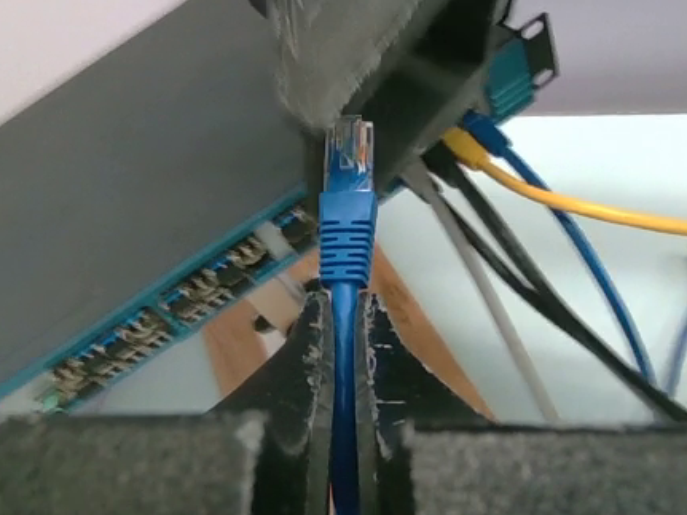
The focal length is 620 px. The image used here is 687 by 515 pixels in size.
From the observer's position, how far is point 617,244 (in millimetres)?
560

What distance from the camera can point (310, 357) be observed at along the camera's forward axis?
0.337ft

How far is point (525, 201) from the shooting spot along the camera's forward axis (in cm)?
63.2

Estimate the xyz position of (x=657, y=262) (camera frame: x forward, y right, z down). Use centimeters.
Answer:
(53.6, 27.4, 0.4)

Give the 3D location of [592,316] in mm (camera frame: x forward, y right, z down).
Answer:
(531, 213, 50)

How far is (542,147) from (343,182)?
1.870 ft

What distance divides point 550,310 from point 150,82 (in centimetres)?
32.3

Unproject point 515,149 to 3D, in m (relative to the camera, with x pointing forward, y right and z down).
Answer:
(0.680, 0.190, -0.120)

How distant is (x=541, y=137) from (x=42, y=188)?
498mm

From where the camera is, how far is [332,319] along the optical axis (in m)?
0.126

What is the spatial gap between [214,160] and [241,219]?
0.193ft

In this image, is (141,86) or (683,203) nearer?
(141,86)

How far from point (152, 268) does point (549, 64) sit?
0.236m

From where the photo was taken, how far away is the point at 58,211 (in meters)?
0.392

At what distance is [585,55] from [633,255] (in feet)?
0.810

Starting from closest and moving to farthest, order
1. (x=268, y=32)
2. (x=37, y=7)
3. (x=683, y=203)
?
(x=268, y=32), (x=683, y=203), (x=37, y=7)

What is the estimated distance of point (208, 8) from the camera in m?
0.480

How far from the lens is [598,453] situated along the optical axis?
0.034 meters

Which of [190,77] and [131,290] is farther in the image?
[190,77]

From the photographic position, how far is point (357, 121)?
14.5 centimetres

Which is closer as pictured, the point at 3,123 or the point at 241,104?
the point at 241,104

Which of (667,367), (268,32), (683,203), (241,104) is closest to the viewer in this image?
(241,104)

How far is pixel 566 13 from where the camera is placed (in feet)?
2.083
